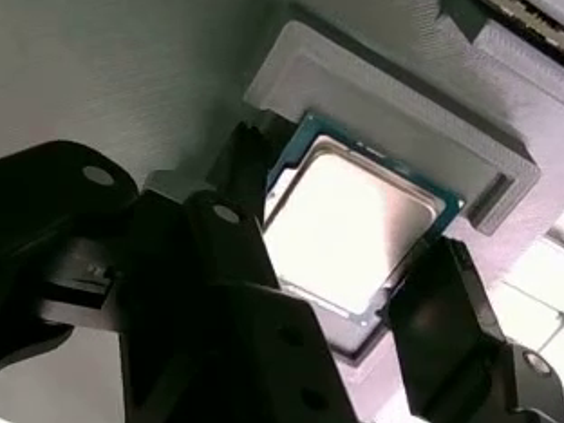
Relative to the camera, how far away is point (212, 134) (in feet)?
0.50

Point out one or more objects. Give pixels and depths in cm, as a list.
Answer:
- cpu (347, 217): 14.3 cm

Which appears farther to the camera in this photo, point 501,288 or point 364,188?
point 501,288

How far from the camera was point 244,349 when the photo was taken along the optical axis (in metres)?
0.08

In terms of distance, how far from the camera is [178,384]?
0.10m

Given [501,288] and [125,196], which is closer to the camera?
[125,196]

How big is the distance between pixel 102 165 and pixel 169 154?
0.127 feet

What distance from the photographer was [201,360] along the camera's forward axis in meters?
0.09

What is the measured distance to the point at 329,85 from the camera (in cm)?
13.5

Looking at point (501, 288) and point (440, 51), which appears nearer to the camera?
point (440, 51)

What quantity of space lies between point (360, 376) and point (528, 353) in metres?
0.06

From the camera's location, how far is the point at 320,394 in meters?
0.08

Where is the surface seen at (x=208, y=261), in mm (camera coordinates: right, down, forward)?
(-10, 7, 102)

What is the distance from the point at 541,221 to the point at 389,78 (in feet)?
0.18

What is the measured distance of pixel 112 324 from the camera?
116mm

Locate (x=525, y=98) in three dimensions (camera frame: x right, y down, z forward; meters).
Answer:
(0.049, -0.023, 0.145)

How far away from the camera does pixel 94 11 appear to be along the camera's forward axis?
140 millimetres

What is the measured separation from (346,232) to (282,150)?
0.068 feet
